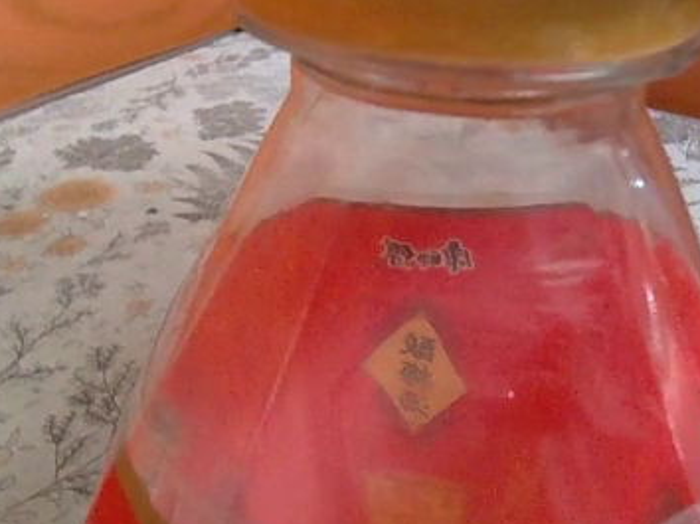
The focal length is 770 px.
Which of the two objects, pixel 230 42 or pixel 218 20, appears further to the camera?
pixel 218 20

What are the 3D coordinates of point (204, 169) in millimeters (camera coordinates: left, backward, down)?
(89, -492, -58)

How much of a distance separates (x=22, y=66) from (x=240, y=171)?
234 millimetres

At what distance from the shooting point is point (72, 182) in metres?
0.472

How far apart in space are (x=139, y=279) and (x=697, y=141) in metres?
0.410

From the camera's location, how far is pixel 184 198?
45.8cm

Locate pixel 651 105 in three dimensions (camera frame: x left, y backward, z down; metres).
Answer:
(-0.265, -0.652, -0.138)

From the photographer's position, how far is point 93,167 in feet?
1.611

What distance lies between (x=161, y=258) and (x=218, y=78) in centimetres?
27.1

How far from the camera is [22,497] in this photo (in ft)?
0.896

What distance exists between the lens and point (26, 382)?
323mm

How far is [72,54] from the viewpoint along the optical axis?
2.119 ft

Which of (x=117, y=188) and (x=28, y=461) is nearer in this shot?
(x=28, y=461)

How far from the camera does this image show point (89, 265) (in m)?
0.395

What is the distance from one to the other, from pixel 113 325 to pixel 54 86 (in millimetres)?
358

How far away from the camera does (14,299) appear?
370 mm

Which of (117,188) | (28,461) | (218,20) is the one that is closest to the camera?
(28,461)
